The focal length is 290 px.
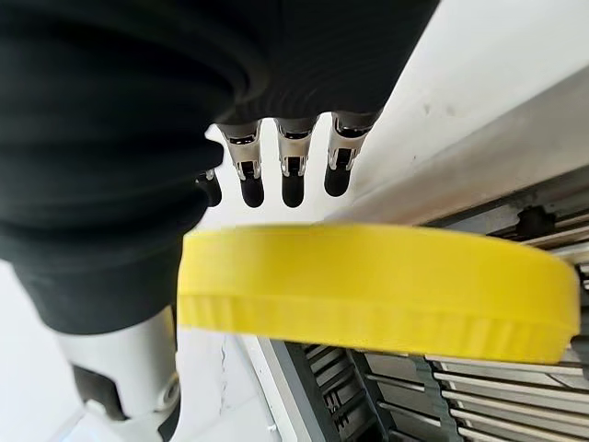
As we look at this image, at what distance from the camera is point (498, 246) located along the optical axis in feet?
0.369

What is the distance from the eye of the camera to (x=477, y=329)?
3.91 inches

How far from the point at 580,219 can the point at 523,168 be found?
0.218 feet

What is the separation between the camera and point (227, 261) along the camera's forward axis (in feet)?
0.444

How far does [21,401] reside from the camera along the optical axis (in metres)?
0.322

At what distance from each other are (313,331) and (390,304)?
0.035 meters

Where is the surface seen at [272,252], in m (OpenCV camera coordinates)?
(-0.003, 0.008, 0.125)

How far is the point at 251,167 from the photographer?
16.3 cm

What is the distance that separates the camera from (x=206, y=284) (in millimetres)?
137

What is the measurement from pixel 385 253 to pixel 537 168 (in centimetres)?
6.6

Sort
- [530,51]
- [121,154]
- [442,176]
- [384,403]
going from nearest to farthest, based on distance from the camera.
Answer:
[121,154], [530,51], [442,176], [384,403]

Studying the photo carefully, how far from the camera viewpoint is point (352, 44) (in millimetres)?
68

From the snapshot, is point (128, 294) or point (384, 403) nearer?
point (128, 294)

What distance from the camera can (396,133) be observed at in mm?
149

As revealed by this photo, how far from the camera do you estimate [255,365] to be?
0.427 metres

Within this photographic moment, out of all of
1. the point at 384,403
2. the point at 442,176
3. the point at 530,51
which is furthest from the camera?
the point at 384,403

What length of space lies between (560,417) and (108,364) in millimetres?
258

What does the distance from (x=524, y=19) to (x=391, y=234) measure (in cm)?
8.1

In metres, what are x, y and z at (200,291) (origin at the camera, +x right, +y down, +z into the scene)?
(-0.038, 0.027, 0.138)

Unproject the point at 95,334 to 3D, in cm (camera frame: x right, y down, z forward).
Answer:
(-4.1, 2.2, 6.5)

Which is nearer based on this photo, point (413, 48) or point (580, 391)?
point (413, 48)

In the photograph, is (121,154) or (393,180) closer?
(121,154)

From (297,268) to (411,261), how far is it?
4.3 centimetres
